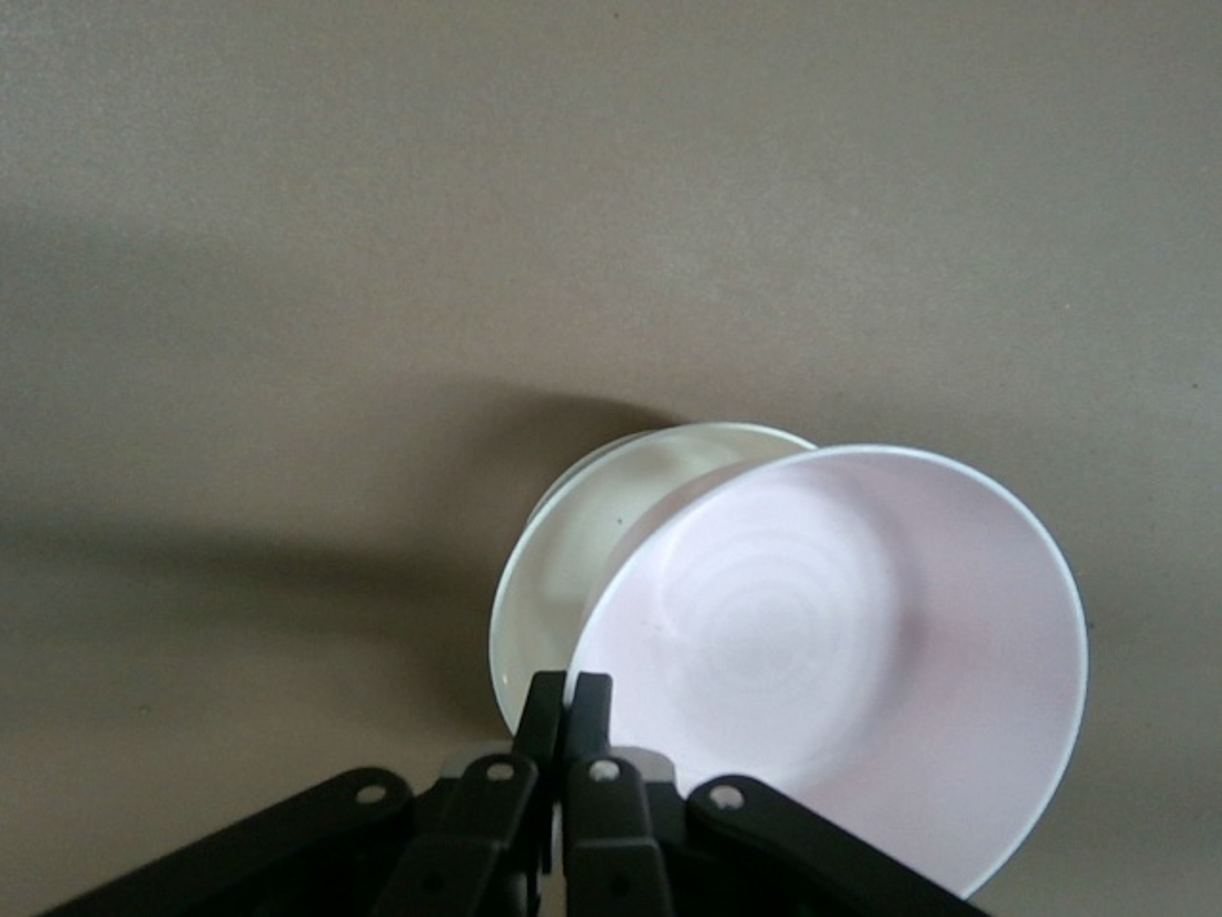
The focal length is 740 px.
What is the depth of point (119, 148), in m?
0.18
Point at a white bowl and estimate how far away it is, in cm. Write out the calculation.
Pixel: (600, 497)
Endpoints: (488, 647), (728, 423)
Span in the image = sqrt((728 - 488)^2 + (647 - 423)^2) = 328 px
True span ≈ 10.1 cm
Distance from the camera = focal length * true span / span in the image = 740 * 10.1 / 328 = 22.8 cm
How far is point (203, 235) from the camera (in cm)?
18.8
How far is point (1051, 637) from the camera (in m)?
0.17
